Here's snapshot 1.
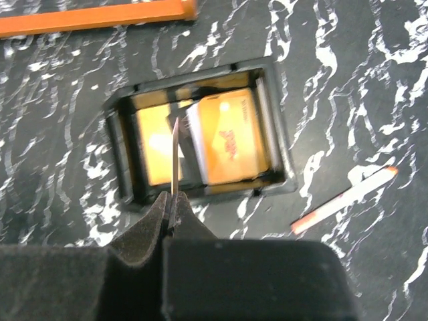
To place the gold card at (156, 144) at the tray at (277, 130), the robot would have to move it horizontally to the right in the image.
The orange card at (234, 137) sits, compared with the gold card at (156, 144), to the right in the photo.
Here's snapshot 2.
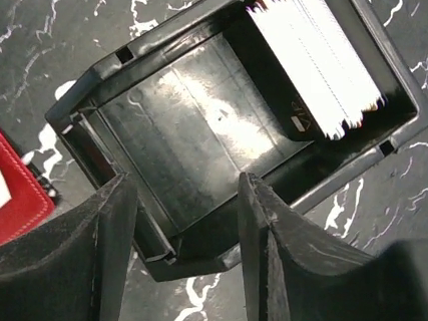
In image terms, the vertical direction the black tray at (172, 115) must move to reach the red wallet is down.
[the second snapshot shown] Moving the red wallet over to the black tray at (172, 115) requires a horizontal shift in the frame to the right.
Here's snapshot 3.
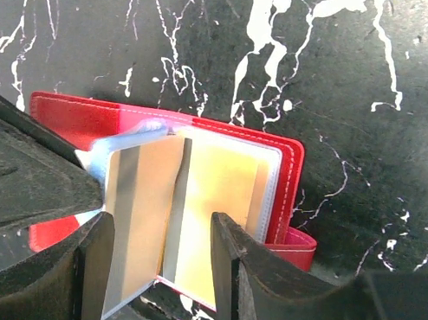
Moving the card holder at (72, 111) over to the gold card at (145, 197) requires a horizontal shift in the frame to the right.
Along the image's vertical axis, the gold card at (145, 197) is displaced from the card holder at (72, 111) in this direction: down.
